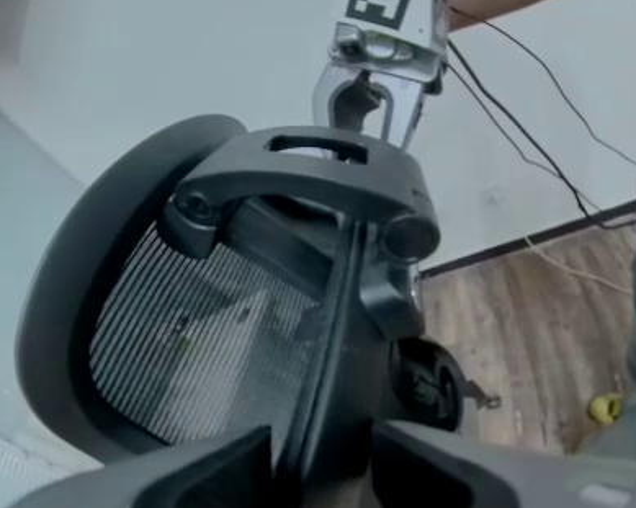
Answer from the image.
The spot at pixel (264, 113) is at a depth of 94.8 centimetres.
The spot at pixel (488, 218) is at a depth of 101.7 centimetres.
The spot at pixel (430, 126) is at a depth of 86.2 centimetres.
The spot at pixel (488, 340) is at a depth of 87.5 centimetres.
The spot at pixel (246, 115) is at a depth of 95.9 centimetres.
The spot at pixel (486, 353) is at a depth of 84.1 centimetres.
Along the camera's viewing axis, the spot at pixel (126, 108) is 95.8 centimetres out.
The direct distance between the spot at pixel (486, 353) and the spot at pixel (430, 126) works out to 90.8 centimetres.
